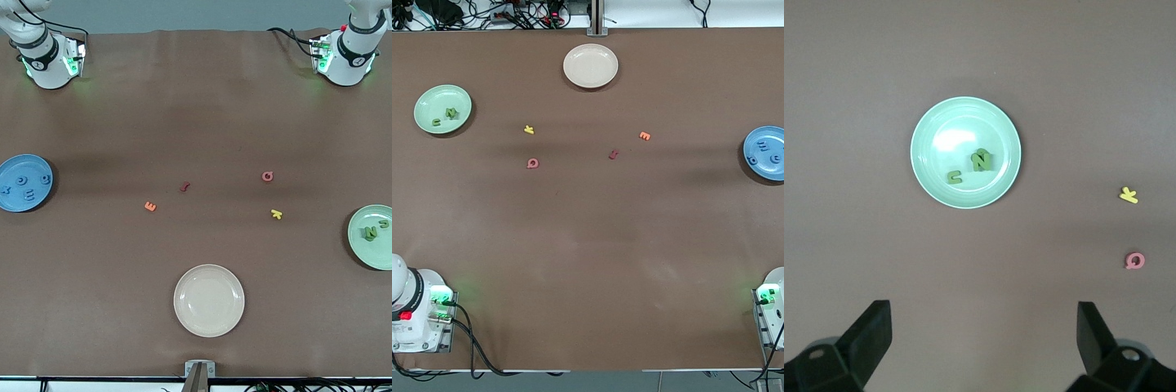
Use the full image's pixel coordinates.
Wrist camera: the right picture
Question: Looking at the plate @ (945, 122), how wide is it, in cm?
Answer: 20.0 centimetres

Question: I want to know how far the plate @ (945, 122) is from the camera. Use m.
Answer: 0.576 metres

